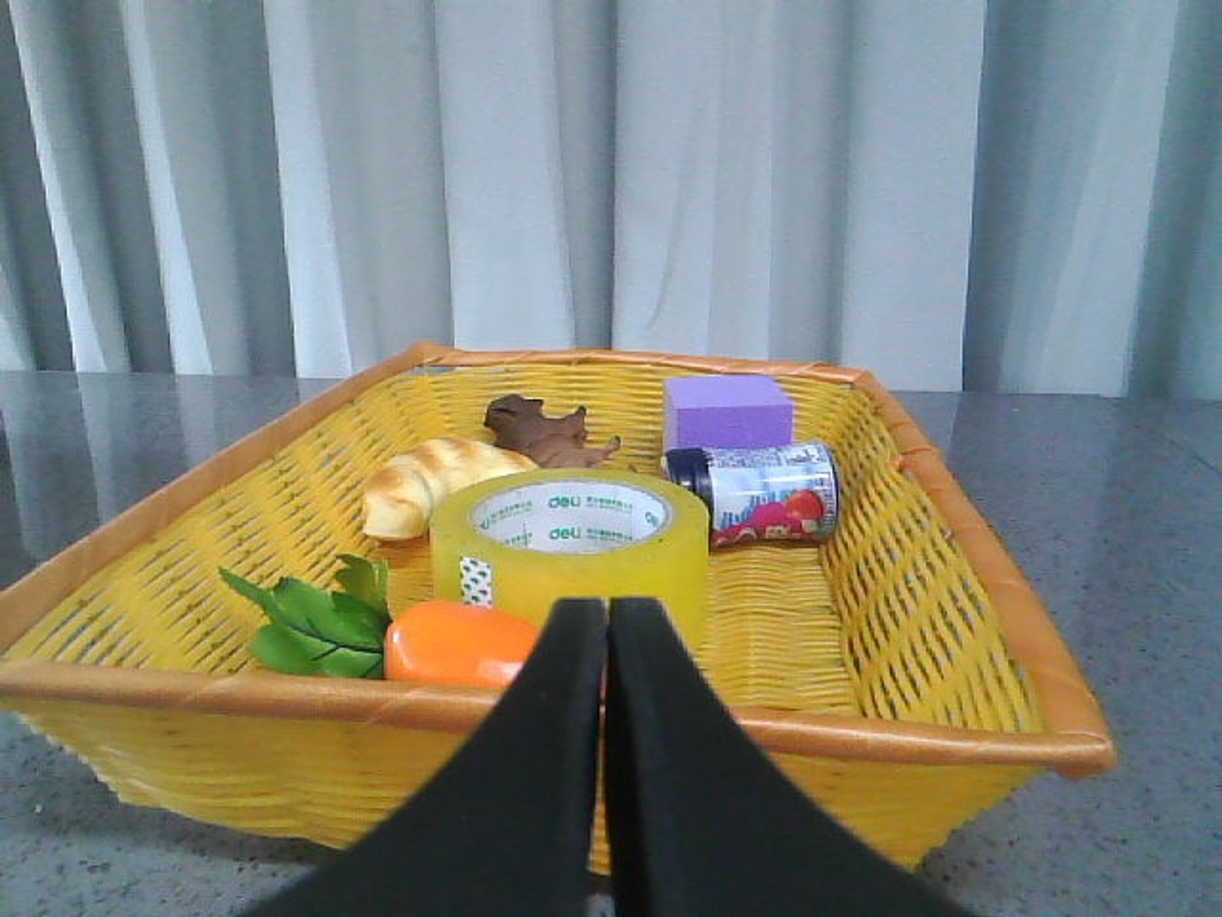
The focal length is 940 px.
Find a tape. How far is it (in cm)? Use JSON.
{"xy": [613, 516], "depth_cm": 40.0}
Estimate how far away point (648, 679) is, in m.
0.09
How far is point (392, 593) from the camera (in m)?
0.40
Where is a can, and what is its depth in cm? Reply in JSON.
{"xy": [778, 491], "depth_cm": 42.8}
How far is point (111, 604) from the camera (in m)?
0.29
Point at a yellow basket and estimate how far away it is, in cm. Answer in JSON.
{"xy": [892, 660], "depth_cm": 31.4}
